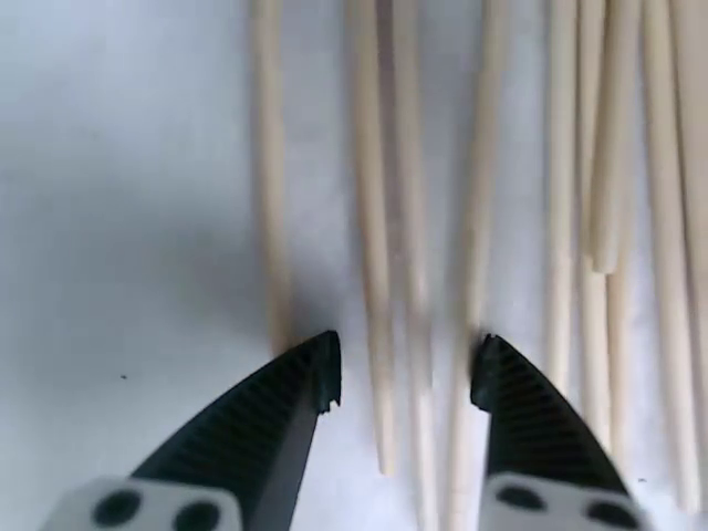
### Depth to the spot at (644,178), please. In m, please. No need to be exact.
0.12 m.

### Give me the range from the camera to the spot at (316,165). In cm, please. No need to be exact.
12 cm.

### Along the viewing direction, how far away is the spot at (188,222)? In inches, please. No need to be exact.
5 in.

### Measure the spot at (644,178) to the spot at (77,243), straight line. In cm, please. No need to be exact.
13 cm.

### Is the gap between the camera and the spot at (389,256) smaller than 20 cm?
Yes.

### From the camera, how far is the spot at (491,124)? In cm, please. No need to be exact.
12 cm.

